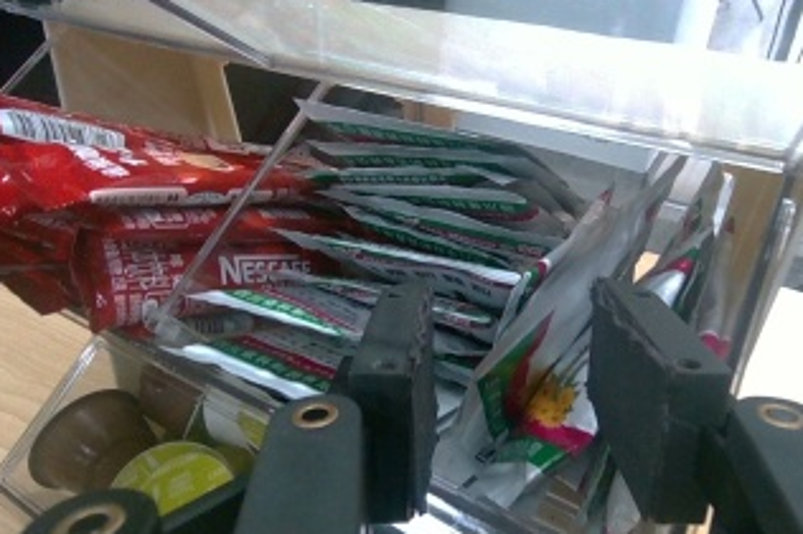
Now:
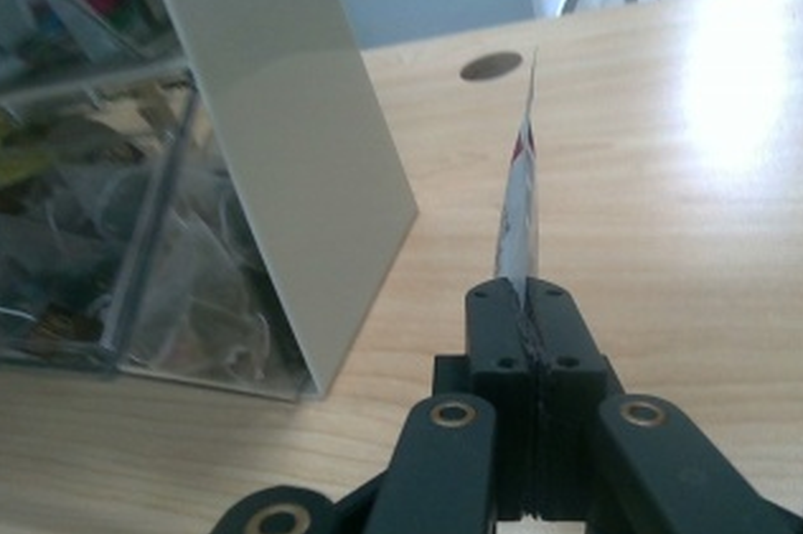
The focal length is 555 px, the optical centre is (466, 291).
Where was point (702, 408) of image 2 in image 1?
out of view
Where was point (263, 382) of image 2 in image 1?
out of view
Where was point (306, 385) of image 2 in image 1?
out of view
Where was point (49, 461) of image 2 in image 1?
out of view
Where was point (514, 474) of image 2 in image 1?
on the gripper
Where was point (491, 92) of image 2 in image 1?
hidden
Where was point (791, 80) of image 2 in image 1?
out of view
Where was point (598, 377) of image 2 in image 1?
on the gripper
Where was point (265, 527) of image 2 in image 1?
on the gripper
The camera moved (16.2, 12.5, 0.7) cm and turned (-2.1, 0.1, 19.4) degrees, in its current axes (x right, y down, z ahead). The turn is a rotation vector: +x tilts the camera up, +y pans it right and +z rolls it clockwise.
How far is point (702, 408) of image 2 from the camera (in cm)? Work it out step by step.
Match in image 1: out of view, so can't triangulate
Estimated depth ≈ 18.3 cm
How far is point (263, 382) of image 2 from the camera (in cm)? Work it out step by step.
Match in image 1: out of view, so can't triangulate
Estimated depth ≈ 20.9 cm
